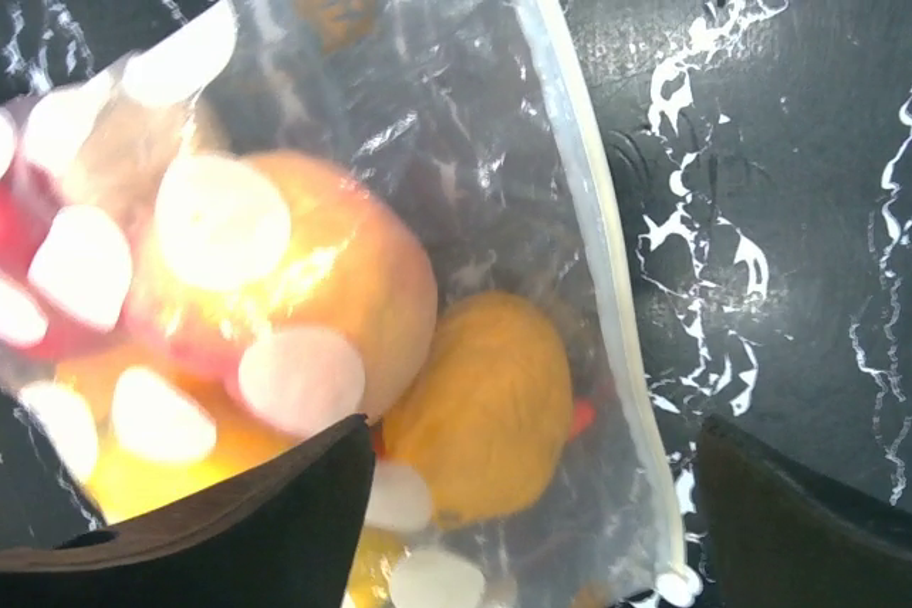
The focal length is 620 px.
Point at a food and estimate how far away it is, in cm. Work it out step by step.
Pixel: (294, 316)
Endpoints: (156, 198), (417, 371)
Size in pixels = √((417 − 156)² + (371 − 198)²) = 313 px
Physical size ≈ 7.3 cm
Depth = focal length × physical size / size in pixels = 620 × 7.3 / 313 = 14.5 cm
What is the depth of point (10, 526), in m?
0.330
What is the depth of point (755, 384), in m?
0.267
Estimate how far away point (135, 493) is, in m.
0.170
